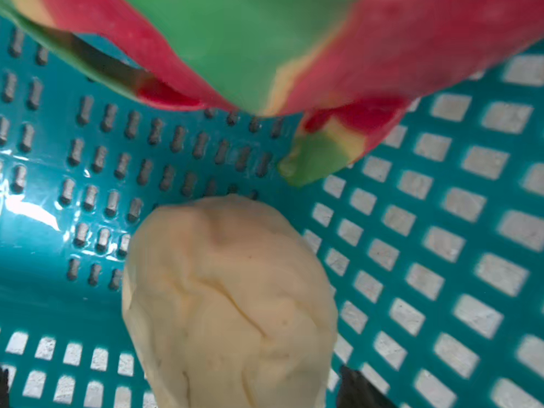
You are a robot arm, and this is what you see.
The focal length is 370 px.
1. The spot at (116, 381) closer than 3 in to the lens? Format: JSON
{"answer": false}
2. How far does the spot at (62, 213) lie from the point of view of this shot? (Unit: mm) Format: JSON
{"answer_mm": 132}
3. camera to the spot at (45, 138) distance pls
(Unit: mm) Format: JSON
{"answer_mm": 120}
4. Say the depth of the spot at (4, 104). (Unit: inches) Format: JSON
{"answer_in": 4.4}
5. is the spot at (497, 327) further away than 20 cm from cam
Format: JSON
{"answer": false}
